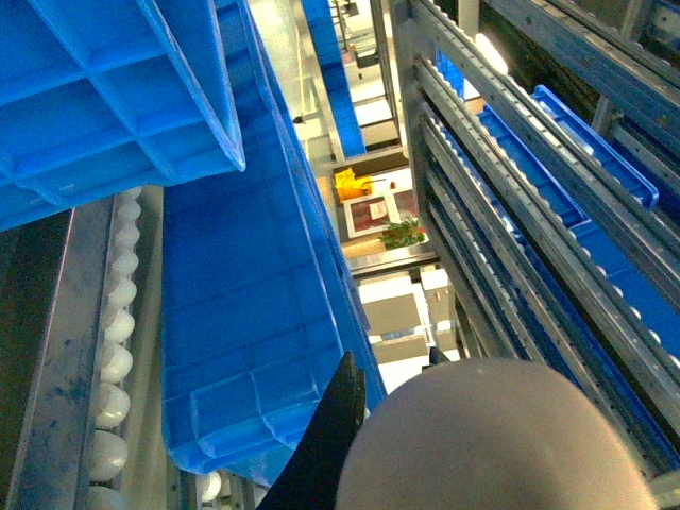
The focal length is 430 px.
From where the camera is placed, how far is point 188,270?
0.418 metres

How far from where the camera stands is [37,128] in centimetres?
14.2

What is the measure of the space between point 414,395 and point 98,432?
274 mm

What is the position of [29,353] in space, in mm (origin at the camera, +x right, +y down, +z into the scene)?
(-170, 48, 225)

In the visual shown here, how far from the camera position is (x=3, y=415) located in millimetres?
205

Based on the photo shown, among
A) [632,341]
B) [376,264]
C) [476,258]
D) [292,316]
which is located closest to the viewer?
[292,316]

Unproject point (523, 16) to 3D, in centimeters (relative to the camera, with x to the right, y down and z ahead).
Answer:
(22.1, -31.5, 53.9)

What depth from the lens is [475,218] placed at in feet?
3.235

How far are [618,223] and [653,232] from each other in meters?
0.035

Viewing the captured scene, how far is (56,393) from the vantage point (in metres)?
0.236

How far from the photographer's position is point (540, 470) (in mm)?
66

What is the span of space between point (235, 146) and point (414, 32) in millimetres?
993

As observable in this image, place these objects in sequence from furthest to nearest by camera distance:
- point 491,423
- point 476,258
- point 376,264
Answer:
point 376,264
point 476,258
point 491,423

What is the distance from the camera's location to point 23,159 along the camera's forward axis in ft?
0.479

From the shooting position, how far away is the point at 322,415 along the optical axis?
0.298 feet

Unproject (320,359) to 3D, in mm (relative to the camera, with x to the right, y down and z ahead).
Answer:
(-23, 75, 333)

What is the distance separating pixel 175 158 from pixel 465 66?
27.97 inches

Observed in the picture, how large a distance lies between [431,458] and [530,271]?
0.846 m

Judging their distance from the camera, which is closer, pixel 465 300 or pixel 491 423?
pixel 491 423

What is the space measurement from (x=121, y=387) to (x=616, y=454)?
35.0 cm

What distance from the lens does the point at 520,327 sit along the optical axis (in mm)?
937

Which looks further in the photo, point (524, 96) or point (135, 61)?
point (524, 96)
